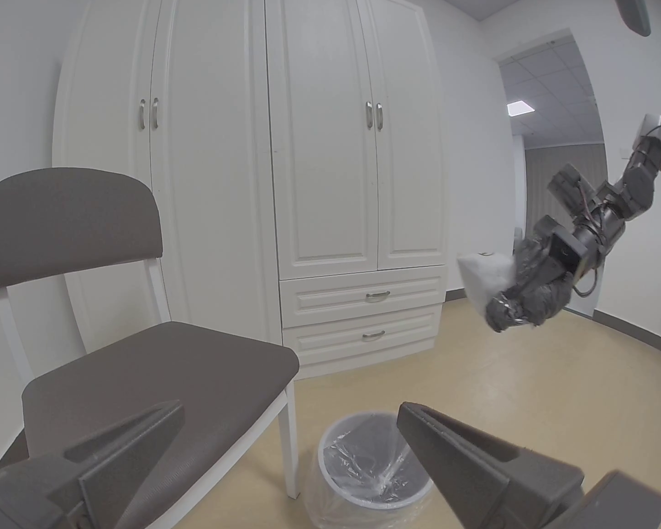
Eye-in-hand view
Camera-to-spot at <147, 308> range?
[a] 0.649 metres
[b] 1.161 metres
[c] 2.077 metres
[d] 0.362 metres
[a]
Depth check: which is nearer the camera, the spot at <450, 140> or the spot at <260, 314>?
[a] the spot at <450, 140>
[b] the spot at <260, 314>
[b]
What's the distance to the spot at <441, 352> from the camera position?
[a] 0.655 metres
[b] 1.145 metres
[b]
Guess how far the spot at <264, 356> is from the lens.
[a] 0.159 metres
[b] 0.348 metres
[b]
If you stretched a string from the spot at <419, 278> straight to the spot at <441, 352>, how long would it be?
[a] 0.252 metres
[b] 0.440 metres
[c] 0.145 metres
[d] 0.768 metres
[b]
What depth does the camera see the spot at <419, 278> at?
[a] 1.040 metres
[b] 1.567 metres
[a]
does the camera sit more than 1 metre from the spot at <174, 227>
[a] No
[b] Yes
[a]
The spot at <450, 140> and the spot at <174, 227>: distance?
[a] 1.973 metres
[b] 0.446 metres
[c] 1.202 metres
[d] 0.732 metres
[a]
